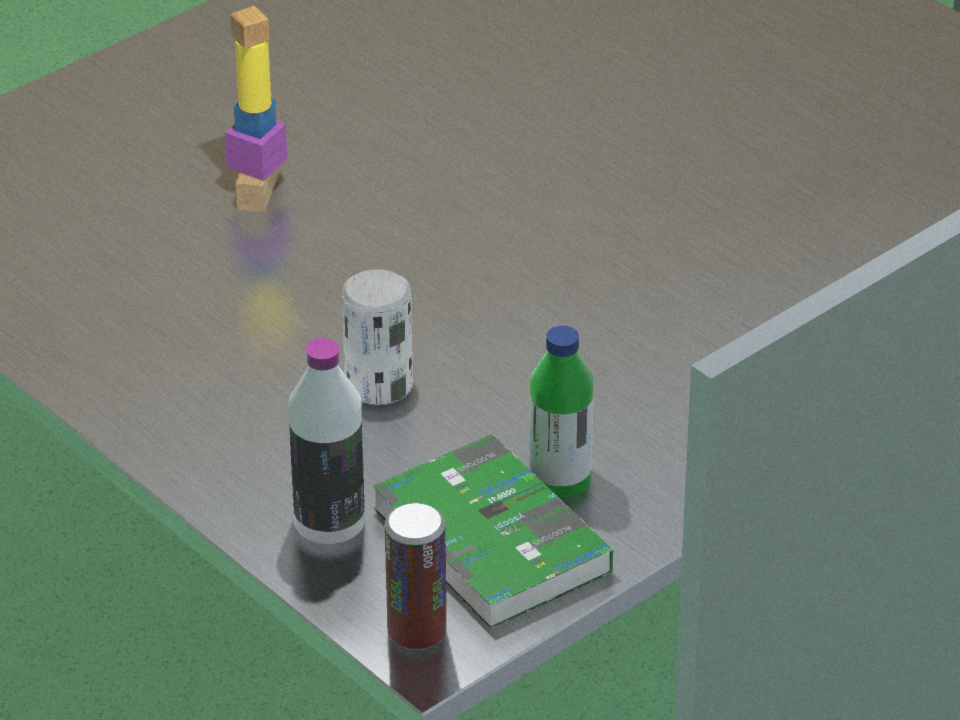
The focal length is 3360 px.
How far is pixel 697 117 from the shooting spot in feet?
11.931

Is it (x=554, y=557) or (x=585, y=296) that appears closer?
(x=554, y=557)

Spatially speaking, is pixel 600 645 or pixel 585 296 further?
pixel 600 645

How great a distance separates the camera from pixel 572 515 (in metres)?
3.089

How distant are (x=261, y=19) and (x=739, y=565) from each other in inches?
43.02

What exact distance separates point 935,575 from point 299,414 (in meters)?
0.621

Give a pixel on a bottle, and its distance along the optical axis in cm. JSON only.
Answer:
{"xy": [326, 449], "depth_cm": 303.0}

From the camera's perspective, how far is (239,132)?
136.92 inches

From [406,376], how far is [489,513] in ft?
0.710

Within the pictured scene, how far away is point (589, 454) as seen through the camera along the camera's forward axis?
313.9 centimetres

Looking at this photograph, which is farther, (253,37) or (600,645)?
(600,645)

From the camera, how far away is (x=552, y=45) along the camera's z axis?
3.747 meters

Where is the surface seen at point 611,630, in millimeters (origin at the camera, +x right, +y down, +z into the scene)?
(152, 313, 3893)

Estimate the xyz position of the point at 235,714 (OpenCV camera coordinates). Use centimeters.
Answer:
(-27.6, 40.0, 378.8)

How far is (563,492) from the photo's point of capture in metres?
3.146

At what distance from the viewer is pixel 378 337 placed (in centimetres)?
319.9

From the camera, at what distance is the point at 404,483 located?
312.4cm

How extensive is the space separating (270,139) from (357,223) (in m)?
0.125
